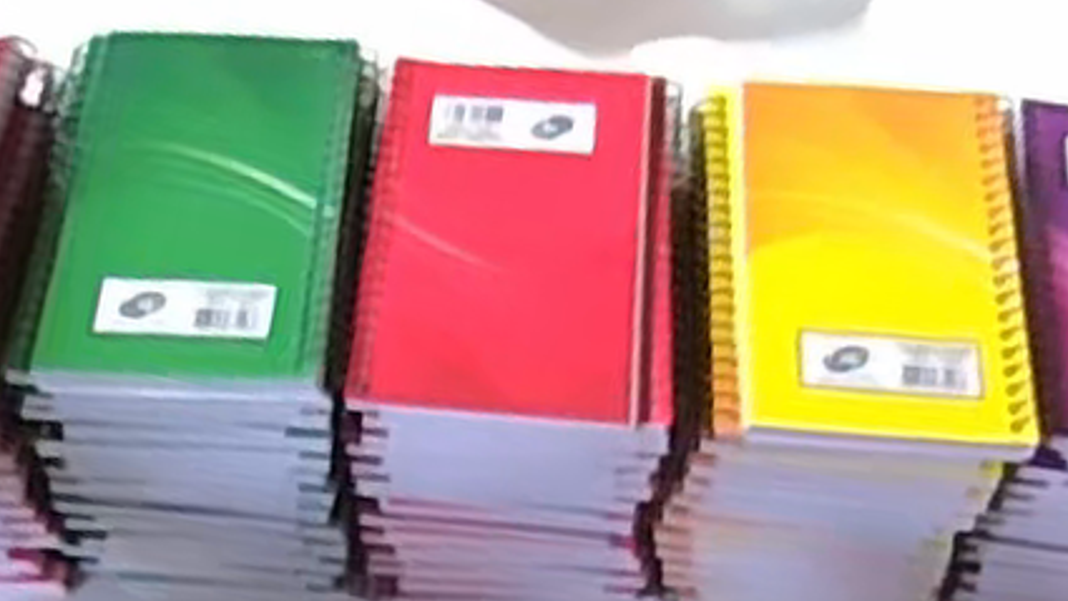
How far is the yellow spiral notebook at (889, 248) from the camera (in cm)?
50.9
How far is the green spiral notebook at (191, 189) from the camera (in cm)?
51.3
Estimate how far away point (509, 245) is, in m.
0.502
